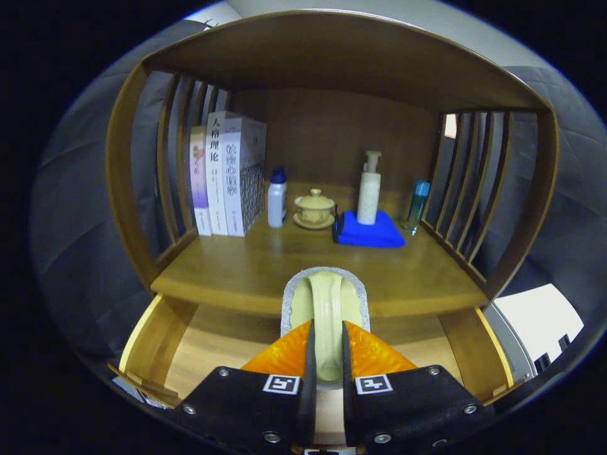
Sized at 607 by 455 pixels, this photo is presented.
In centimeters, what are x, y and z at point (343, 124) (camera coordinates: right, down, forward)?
(8.3, -27.4, 41.8)

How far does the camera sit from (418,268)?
306mm

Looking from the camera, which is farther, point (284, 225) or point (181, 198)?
point (284, 225)

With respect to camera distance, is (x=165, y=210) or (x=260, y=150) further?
(x=260, y=150)

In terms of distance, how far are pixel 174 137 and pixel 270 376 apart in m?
0.352

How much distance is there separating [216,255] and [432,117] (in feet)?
1.953

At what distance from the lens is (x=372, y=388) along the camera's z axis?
0.049 m

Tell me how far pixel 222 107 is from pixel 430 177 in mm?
546

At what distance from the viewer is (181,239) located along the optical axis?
328mm

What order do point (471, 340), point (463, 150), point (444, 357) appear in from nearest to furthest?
point (471, 340) < point (444, 357) < point (463, 150)

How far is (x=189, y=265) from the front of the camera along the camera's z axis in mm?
293

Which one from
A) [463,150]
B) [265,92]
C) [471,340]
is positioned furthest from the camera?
[265,92]

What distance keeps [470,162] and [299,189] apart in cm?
39.7

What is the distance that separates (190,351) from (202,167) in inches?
13.94

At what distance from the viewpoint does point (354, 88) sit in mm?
342

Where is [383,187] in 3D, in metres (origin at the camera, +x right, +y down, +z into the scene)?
(0.198, -0.118, 0.483)

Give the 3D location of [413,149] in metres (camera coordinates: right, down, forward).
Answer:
(0.265, -0.227, 0.425)

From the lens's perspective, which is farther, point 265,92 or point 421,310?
point 265,92

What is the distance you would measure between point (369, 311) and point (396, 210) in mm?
372

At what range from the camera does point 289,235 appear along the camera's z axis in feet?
1.318

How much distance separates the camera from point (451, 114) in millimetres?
319

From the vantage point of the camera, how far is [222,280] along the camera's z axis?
0.887 feet

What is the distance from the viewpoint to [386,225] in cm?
42.5
